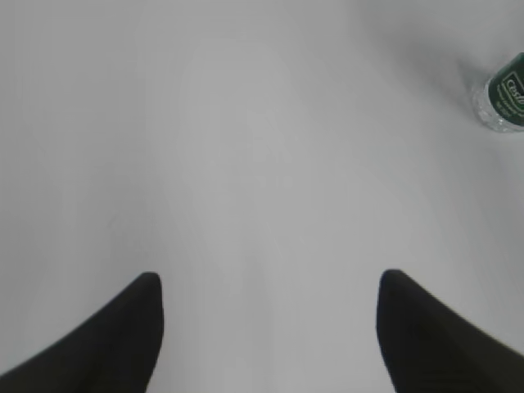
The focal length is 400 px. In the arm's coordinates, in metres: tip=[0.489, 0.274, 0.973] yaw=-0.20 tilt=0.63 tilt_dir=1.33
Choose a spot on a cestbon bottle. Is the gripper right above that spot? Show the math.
Cestbon bottle: pixel (506, 92)
Spot straight below the gripper: (256, 295)
Gap right in the image ≈ 0.213 m
Gap up in the image ≈ 0.172 m
Image right, in the arm's axes = (cos(yaw), sin(yaw)) = (cos(-0.20), sin(-0.20)) = (0.980, -0.199)
Image up, in the arm's axes = (-sin(yaw), cos(yaw)) = (0.199, 0.980)
Move = gap right × image right + gap up × image up = 0.213 × (0.980, -0.199) + 0.172 × (0.199, 0.980) = (0.243, 0.126) m
New position = tip + move = (0.489, 0.274) + (0.243, 0.126) = (0.732, 0.400) m
Length of the move = √(0.243² + 0.126²) = 0.274 m
Lined up (within 0.02 m)? 0.274 ≥ 0.02, so no
